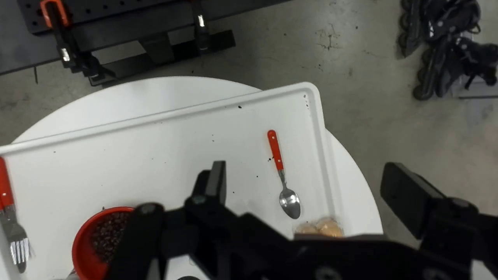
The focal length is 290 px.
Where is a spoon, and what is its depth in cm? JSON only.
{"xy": [288, 197], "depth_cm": 60.9}
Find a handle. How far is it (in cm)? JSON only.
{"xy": [272, 134], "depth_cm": 59.2}
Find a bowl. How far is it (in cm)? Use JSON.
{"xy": [90, 268], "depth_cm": 53.3}
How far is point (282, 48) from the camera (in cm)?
149.3
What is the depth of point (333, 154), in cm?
62.1
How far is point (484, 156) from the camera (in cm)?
171.7
